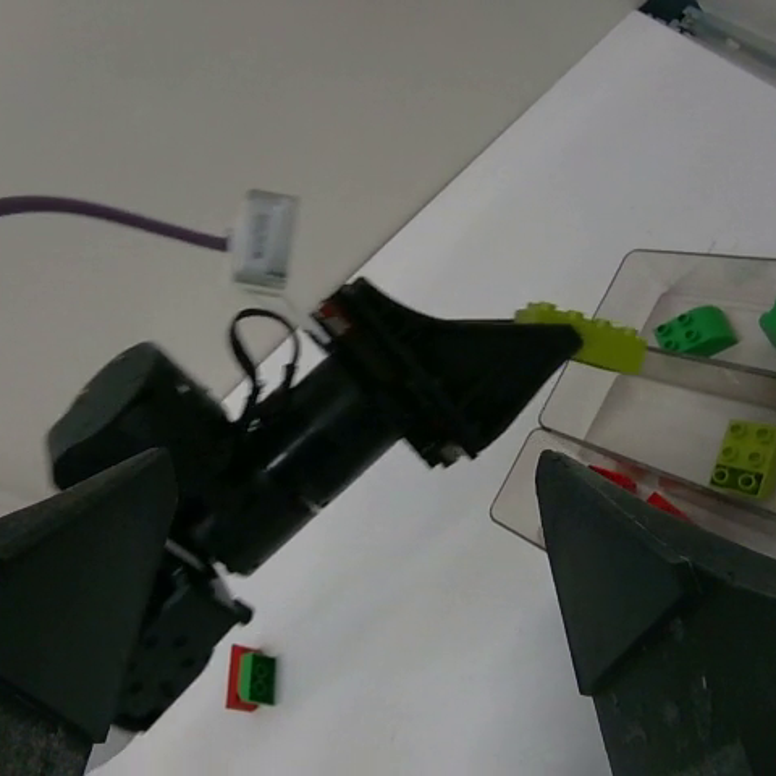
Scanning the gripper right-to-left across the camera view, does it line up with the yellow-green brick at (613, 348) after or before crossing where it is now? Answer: before
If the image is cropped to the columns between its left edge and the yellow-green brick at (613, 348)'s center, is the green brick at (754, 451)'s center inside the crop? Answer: no
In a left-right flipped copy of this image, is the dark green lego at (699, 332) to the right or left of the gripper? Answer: left
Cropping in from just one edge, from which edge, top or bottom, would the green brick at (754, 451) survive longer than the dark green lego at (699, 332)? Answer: top
